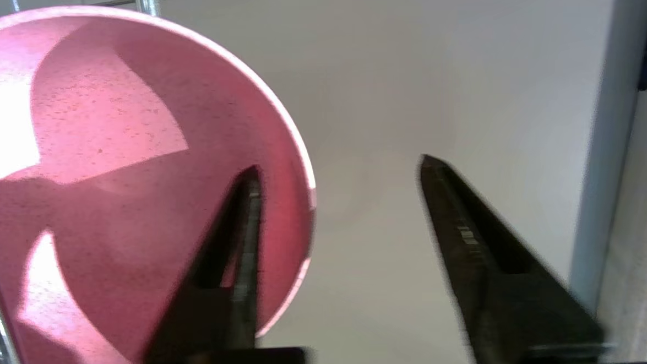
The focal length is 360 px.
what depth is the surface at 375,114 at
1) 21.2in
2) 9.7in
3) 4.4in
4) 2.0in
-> 2
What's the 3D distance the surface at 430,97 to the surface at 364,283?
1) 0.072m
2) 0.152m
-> 2
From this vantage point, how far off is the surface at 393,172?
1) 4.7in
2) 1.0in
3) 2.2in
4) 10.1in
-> 4
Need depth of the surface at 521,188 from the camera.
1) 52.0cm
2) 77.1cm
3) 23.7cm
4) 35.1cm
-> 3
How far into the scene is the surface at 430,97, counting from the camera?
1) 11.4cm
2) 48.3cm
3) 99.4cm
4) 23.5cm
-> 4
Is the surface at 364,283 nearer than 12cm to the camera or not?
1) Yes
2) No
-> 2
